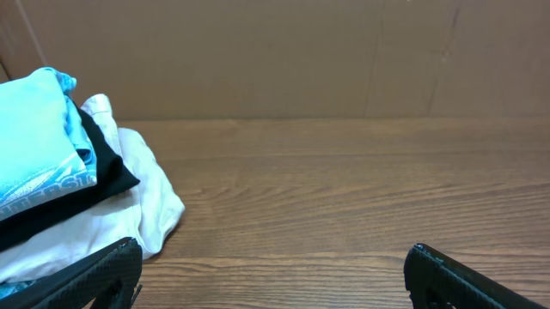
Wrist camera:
Determine how far the end effector tips are from the light blue T-shirt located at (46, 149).
Options: 7.7cm | 13.5cm | 23.5cm | 4.4cm
23.5cm
